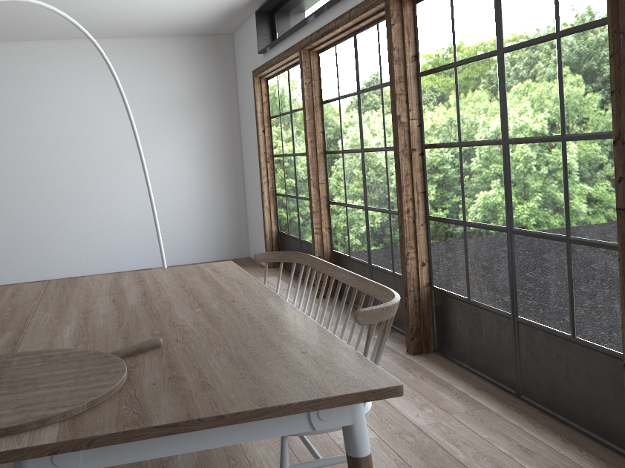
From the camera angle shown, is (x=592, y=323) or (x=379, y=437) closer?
(x=592, y=323)

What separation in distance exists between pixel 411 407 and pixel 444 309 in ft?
2.70

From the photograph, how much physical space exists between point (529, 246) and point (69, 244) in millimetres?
5976

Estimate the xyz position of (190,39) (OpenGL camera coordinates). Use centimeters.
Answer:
(-151, 241, -789)

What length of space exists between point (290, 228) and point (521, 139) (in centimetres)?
408

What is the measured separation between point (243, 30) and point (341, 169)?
303cm

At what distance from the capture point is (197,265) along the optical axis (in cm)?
340

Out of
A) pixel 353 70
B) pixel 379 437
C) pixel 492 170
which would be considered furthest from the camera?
pixel 353 70

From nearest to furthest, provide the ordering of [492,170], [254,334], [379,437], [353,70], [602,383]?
[254,334]
[602,383]
[379,437]
[492,170]
[353,70]

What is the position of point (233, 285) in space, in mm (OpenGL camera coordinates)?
(-337, -221, -2799)

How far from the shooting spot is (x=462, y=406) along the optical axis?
3.34m

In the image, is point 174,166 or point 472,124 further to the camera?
point 174,166

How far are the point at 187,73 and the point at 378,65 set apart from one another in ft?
13.3

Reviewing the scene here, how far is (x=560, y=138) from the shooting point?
2.87 meters

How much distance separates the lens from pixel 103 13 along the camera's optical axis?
6.34m

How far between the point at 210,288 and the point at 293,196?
4045mm

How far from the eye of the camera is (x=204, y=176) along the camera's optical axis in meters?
8.11

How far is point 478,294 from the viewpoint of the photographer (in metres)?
3.64

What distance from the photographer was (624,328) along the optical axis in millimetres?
2474

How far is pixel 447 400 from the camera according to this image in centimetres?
342

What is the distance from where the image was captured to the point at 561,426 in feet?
10.1

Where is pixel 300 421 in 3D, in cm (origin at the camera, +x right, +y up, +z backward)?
(-3, -43, -156)

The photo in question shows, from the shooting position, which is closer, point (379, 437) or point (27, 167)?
point (379, 437)
